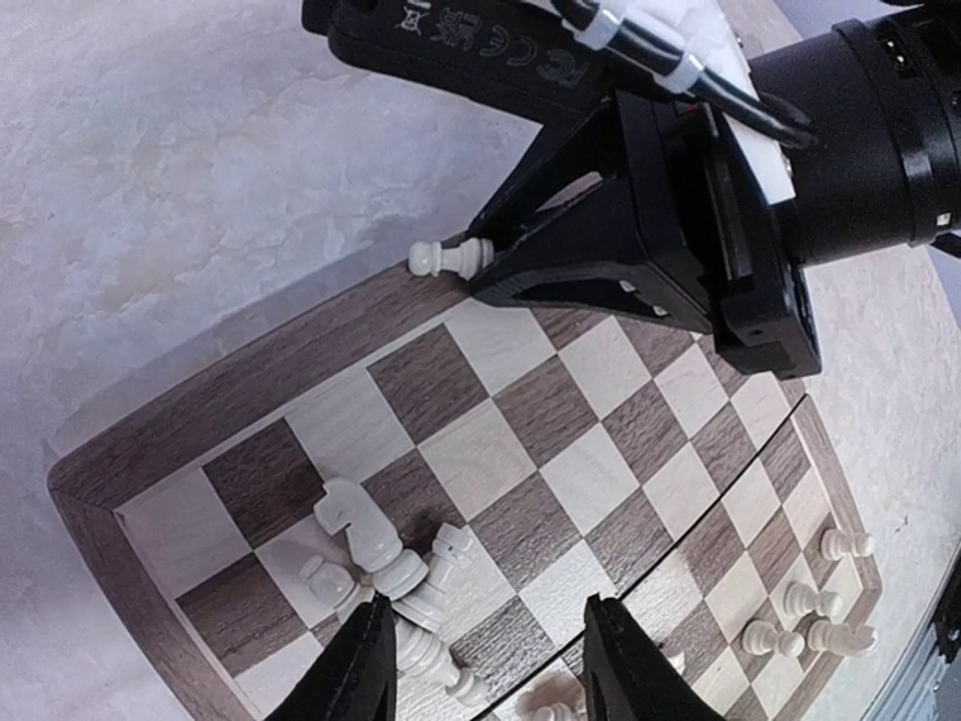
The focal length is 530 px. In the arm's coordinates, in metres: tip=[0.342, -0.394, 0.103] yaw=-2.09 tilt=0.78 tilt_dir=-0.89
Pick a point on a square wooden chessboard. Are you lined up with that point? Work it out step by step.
Square wooden chessboard: at (611, 464)
Where the gripper would land if lowered straight down: (426, 584)
Error right in the picture ≈ 0.072 m
Error up in the picture ≈ 0.035 m
Picture right, in the arm's axes = (cos(yaw), sin(yaw)) = (cos(-2.09), sin(-2.09)) = (-0.496, -0.868)
Picture up, in the arm's axes = (-sin(yaw), cos(yaw)) = (0.868, -0.496)
Move = error right × picture right + error up × picture up = 0.072 × (-0.496, -0.868) + 0.035 × (0.868, -0.496) = (-0.005, -0.080) m
Goal = tip + move = (0.342, -0.394) + (-0.005, -0.080) = (0.337, -0.474) m
Length of the move = √((-0.005)² + (-0.080)²) = 0.080 m
Lined up (within 0.02 m)? 0.080 ≥ 0.02, so no
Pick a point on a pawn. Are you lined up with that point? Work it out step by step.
Pawn: at (762, 639)
Where the gripper would land if lowered straight down: (426, 584)
Error right in the picture ≈ 0.145 m
Error up in the picture ≈ -0.045 m
Picture right, in the arm's axes = (cos(yaw), sin(yaw)) = (cos(-2.09), sin(-2.09)) = (-0.496, -0.868)
Picture up, in the arm's axes = (-sin(yaw), cos(yaw)) = (0.868, -0.496)
Move = error right × picture right + error up × picture up = 0.145 × (-0.496, -0.868) + (-0.045) × (0.868, -0.496) = (-0.111, -0.104) m
Goal = tip + move = (0.342, -0.394) + (-0.111, -0.104) = (0.231, -0.498) m
Length of the move = √((-0.111)² + (-0.104)²) = 0.152 m
Lined up (within 0.02 m)? 0.152 ≥ 0.02, so no
